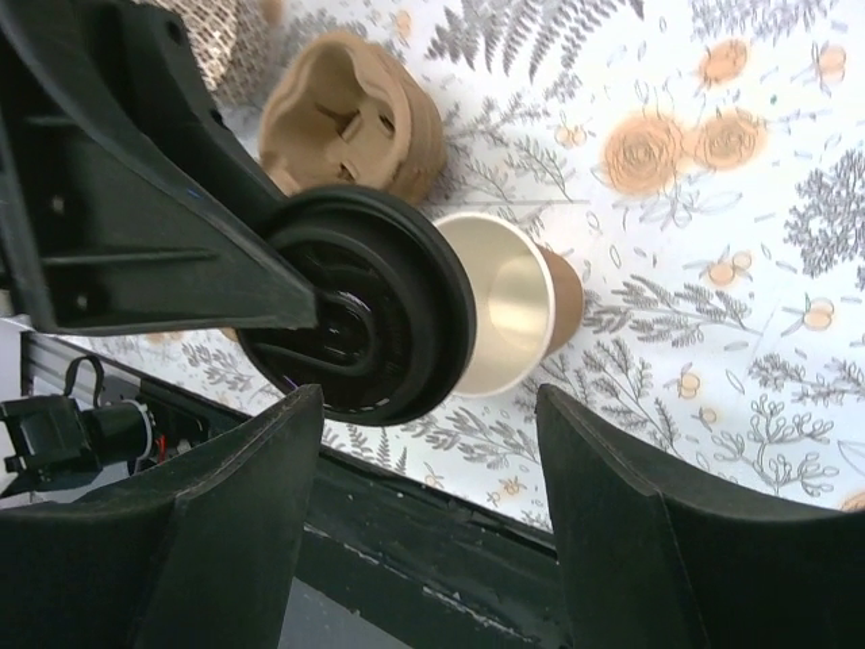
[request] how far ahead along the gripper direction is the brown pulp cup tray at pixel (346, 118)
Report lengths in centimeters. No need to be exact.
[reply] Around 25 centimeters forward.
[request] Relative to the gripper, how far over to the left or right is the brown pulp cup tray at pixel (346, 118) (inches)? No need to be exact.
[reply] Around 2 inches to the left.
